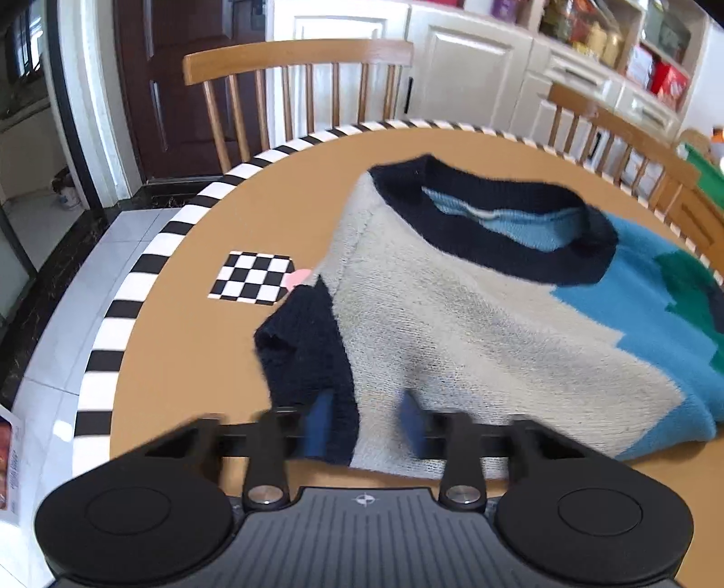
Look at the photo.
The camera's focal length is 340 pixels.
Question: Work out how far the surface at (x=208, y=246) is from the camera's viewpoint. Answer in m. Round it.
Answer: 0.25 m

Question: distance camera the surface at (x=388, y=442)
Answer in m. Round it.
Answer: 0.14 m

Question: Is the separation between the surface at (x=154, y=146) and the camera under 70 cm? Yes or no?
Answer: no

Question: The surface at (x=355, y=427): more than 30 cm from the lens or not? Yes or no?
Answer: no

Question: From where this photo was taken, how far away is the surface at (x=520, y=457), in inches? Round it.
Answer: 3 in

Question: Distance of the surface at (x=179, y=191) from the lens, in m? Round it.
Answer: 1.81 m

